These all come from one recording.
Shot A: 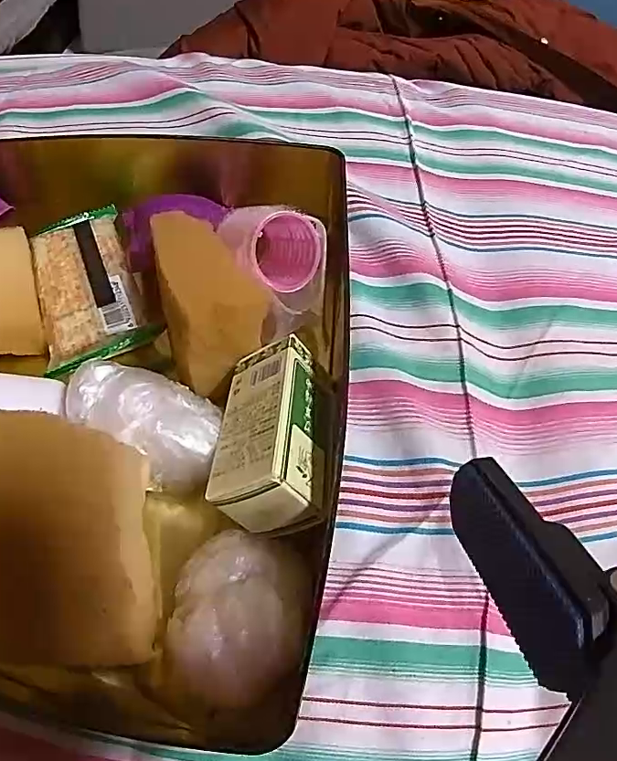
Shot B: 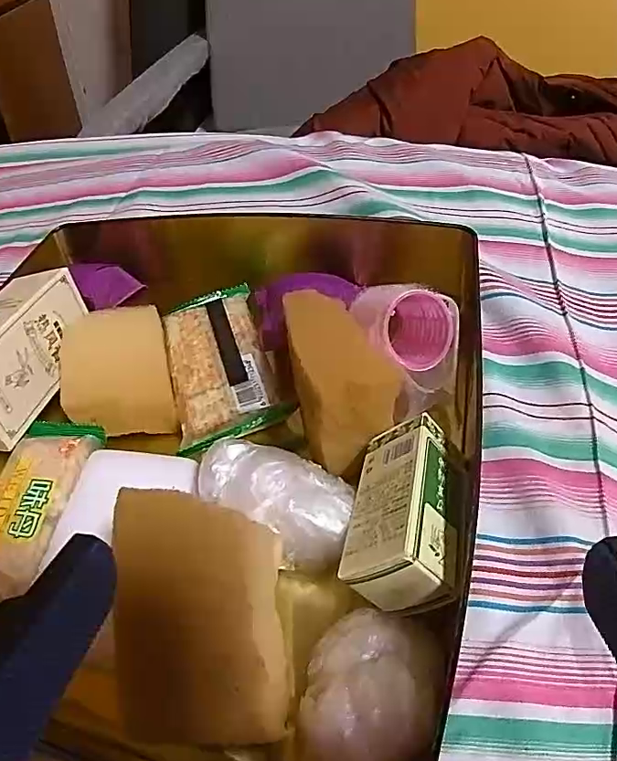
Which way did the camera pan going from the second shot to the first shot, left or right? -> right
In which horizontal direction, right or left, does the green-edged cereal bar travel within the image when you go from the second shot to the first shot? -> left
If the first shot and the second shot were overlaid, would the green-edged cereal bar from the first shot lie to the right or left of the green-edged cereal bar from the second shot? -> left
